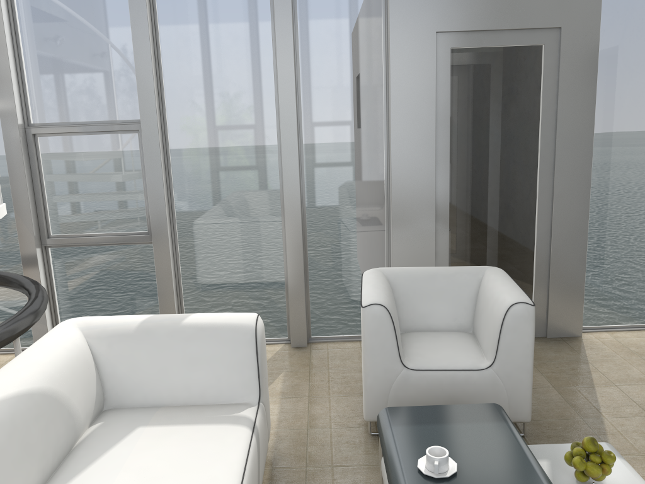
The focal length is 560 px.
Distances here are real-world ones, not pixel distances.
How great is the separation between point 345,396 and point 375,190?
4.70 ft

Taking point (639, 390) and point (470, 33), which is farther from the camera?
point (470, 33)

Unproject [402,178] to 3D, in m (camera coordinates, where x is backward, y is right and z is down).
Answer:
(-3.75, 0.53, -0.43)

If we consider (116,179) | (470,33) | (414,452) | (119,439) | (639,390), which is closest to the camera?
(414,452)

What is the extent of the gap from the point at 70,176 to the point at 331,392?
2.31 metres

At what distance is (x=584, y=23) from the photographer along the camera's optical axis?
3.56 metres

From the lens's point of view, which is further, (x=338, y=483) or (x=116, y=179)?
(x=116, y=179)

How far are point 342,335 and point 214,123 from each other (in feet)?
5.77

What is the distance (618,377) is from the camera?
3.34 m

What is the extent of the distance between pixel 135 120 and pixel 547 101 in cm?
275

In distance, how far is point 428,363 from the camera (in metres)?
2.74

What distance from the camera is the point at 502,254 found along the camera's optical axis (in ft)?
12.8

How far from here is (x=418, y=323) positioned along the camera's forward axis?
318 cm

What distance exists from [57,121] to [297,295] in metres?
2.01

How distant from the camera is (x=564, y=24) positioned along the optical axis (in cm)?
356

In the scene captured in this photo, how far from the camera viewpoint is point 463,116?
3703mm

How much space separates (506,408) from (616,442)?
0.55 meters

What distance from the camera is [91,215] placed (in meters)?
3.90

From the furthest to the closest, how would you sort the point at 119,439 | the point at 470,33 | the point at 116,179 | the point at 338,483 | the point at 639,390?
1. the point at 116,179
2. the point at 470,33
3. the point at 639,390
4. the point at 338,483
5. the point at 119,439

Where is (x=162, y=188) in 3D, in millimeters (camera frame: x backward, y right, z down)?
(-3754, -1077, -358)

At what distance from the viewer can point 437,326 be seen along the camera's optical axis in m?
3.17

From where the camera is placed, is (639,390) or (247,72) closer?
(639,390)

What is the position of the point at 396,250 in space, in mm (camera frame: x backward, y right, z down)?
(-3851, 510, 59)
